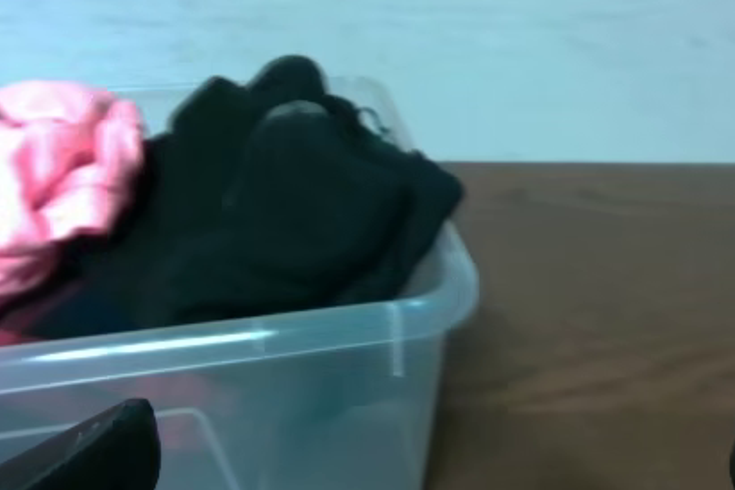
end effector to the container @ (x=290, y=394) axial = 8.8 cm
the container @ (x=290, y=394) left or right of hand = left
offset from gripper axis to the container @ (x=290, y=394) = 5.4 cm to the left and 6.1 cm down
